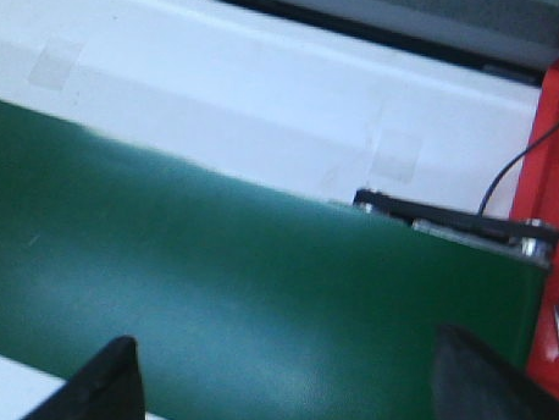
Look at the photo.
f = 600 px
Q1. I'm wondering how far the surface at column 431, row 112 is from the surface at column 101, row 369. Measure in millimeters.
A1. Just about 389mm.

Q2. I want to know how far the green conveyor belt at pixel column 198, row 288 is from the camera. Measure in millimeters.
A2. The green conveyor belt at pixel column 198, row 288 sits about 338mm away.

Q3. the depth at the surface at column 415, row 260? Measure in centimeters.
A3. It's about 33.6cm away.

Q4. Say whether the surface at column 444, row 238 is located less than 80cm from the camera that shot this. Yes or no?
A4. yes

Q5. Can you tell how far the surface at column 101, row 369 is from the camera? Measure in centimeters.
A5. Estimated at 9.7cm.

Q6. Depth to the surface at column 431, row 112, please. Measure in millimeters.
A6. Its depth is about 446mm.

